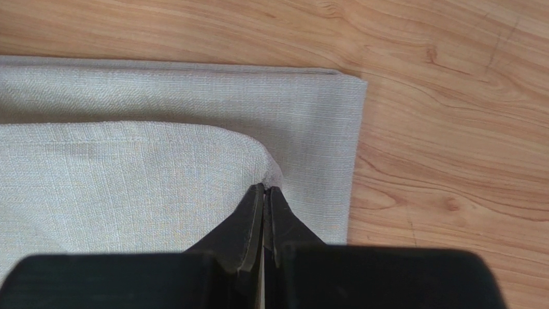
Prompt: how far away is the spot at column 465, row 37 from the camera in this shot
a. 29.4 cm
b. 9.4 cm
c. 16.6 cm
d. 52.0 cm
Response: c

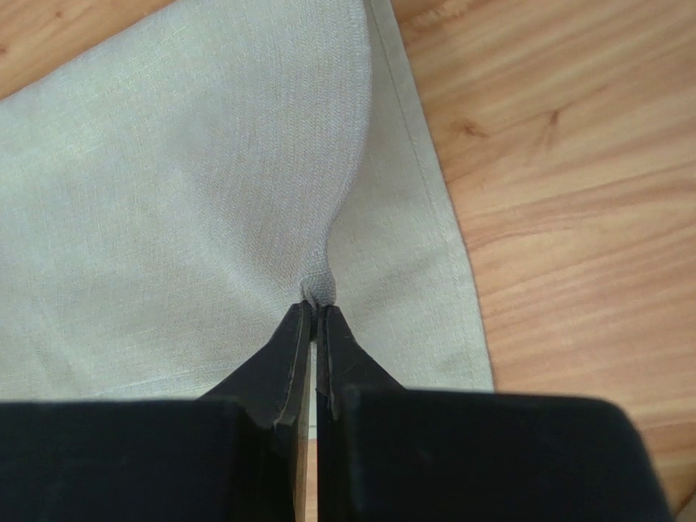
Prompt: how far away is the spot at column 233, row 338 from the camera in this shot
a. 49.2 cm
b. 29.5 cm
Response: b

